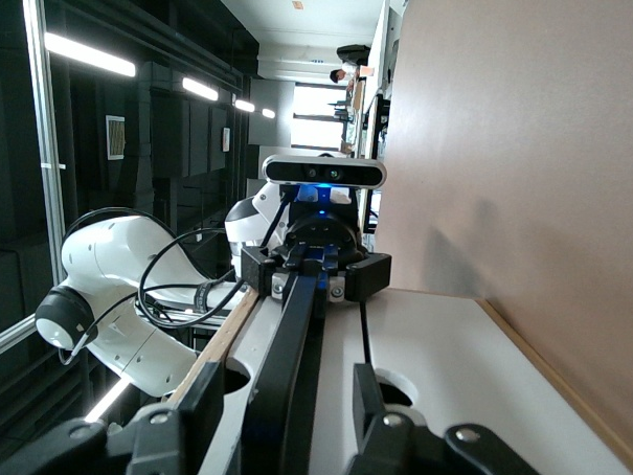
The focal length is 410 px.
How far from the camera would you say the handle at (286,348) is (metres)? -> Around 0.170m.
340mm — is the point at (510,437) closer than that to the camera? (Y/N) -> Y.
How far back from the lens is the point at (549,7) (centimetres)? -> Around 29.6cm.
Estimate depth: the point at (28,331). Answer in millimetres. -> Around 1351mm.
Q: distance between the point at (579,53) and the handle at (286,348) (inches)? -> Around 10.0in.
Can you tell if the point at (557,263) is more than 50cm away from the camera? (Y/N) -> N.
